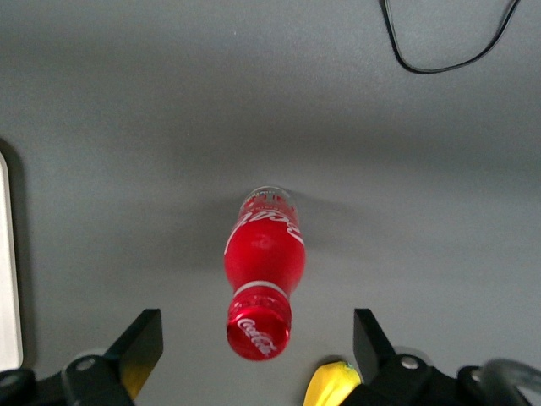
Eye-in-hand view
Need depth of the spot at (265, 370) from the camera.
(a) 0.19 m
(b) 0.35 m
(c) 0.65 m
b
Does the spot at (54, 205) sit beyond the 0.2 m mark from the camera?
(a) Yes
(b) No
a
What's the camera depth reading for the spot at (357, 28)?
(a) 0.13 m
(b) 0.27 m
b
